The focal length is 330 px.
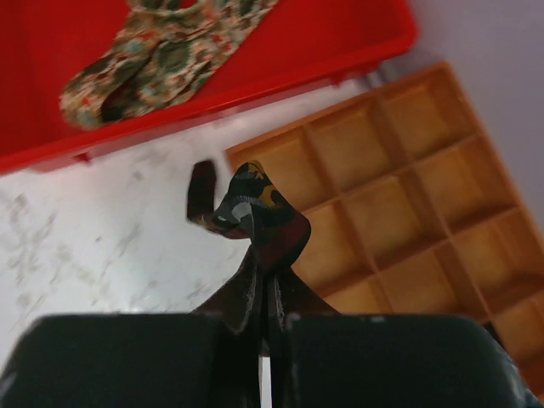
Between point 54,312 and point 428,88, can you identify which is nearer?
point 54,312

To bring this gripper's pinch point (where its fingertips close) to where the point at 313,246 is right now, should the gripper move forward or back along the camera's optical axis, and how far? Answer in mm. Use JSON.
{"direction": "forward", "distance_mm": 218}

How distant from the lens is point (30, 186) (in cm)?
36.4

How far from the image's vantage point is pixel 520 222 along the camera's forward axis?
13.54 inches

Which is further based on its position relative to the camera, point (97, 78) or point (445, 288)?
point (445, 288)

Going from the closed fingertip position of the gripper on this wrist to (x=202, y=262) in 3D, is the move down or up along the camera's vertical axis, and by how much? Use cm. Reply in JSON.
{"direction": "down", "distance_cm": 4.2}

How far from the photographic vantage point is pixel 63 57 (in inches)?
15.14

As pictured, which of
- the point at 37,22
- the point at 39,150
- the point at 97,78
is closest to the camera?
the point at 39,150

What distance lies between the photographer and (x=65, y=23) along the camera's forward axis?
391 millimetres

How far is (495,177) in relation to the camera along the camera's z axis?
351 millimetres

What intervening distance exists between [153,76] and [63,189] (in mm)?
160

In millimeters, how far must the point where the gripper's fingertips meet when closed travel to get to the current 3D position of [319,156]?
212

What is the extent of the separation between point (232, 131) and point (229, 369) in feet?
1.172

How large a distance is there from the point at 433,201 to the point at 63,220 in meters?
0.396

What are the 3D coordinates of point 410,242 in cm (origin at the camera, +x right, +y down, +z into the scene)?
(15.6, 4.2, 36.8)

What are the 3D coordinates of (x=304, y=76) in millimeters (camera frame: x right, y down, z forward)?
(33, -122, 315)

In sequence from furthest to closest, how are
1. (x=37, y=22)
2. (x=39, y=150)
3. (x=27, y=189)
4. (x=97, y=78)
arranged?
1. (x=37, y=22)
2. (x=27, y=189)
3. (x=97, y=78)
4. (x=39, y=150)

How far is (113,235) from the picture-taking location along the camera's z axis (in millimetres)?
361

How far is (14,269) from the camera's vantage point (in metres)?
0.351

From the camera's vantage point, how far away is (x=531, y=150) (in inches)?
12.16

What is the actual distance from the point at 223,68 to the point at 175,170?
133mm

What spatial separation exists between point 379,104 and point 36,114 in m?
0.383

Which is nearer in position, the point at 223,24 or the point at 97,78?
the point at 97,78

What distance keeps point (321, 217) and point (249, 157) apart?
10.4 centimetres

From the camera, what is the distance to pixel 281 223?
122 millimetres

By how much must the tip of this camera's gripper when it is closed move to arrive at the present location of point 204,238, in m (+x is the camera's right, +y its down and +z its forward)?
(-0.071, 0.016, 0.217)

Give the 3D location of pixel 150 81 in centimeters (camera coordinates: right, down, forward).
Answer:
(-13.3, -13.7, 36.6)
